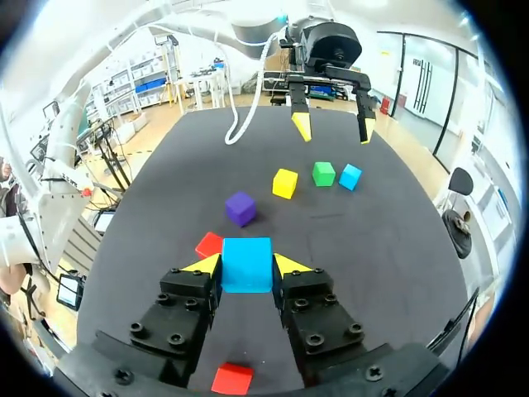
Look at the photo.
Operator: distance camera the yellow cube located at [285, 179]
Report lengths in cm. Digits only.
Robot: 26
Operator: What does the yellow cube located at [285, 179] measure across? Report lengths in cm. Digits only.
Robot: 3
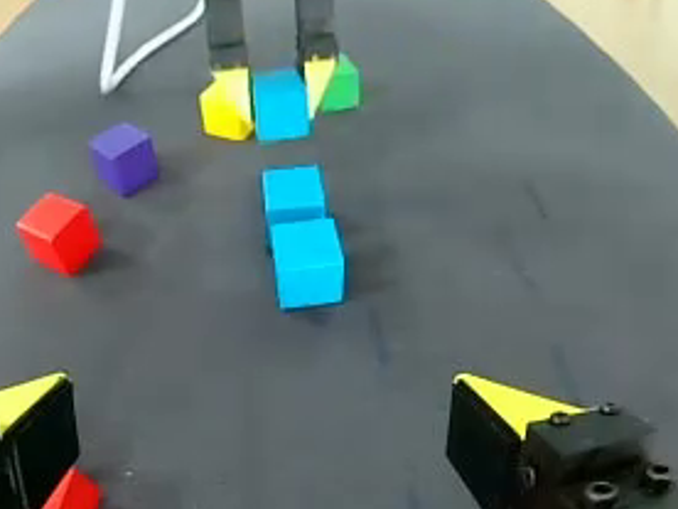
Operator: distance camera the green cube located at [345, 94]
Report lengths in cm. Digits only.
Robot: 36
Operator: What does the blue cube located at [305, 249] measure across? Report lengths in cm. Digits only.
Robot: 3
